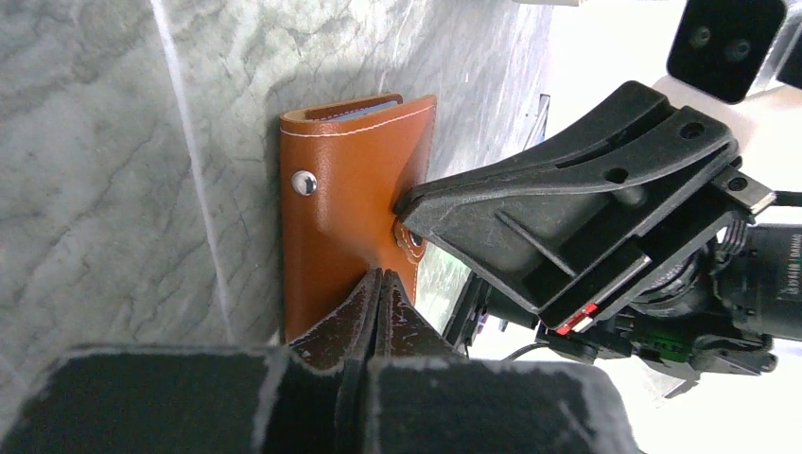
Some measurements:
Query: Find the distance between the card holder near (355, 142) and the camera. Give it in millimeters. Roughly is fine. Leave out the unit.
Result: 113
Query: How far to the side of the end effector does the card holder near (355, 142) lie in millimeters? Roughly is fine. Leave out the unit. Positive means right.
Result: -6
